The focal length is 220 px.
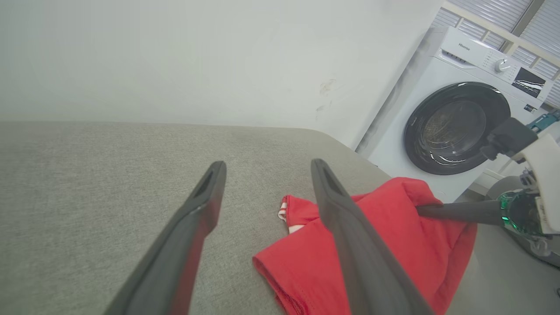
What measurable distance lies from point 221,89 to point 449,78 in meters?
1.196

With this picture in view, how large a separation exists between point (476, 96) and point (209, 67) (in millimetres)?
1357

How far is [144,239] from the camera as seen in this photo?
18.7 cm

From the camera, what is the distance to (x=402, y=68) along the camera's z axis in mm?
1153

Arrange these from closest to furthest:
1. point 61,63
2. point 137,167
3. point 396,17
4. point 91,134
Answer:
1. point 137,167
2. point 91,134
3. point 61,63
4. point 396,17

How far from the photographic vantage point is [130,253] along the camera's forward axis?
17.3 cm

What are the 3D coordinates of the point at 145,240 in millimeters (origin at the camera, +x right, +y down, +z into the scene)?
(-120, 82, 187)

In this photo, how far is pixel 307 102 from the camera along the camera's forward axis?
837 mm

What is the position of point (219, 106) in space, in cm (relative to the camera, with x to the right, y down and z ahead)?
(-17.3, -12.3, 61.6)

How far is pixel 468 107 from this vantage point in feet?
3.727

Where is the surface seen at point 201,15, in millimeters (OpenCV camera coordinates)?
(-175, -302, 473)

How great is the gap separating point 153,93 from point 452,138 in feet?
4.971

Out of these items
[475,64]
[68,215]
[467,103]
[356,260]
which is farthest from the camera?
[467,103]

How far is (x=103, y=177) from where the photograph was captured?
230mm

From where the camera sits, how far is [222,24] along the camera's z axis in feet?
1.665

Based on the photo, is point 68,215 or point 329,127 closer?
point 68,215

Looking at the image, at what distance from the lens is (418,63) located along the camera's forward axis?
1.125 metres

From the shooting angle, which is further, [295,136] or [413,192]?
[295,136]

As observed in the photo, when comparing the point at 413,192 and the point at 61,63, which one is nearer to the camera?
the point at 413,192

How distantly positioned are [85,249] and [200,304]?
0.101 meters

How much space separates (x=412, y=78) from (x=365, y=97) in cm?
31.3

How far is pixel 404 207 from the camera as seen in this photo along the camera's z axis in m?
0.255

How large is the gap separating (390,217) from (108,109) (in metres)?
0.568
